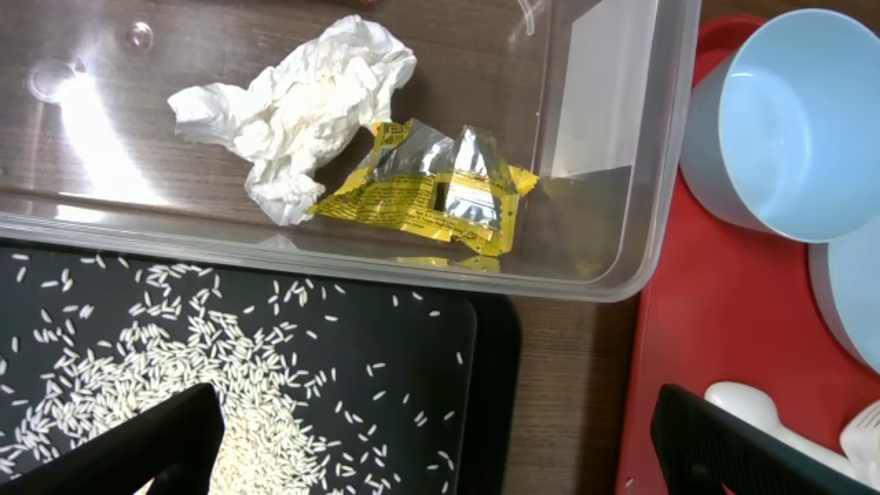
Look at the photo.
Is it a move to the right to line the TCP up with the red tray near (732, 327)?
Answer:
yes
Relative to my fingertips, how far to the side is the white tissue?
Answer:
67 mm left.
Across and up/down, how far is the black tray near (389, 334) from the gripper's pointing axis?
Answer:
Move the gripper 26 mm left and 69 mm down.
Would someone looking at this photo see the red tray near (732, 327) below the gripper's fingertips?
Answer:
No.
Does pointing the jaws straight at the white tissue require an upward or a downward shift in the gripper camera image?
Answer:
Move the hand up.
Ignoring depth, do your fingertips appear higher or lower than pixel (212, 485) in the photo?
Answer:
The fingertips are higher in the photo.
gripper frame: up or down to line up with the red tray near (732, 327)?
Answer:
For pointing at the red tray near (732, 327), the required vertical shift in the gripper frame is down.
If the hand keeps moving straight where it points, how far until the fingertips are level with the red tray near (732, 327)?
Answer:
I'd say 156 mm.
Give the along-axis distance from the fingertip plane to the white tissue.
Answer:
About 126 mm along the axis.
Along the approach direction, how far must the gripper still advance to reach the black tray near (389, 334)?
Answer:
Roughly 117 mm ahead of the tips.
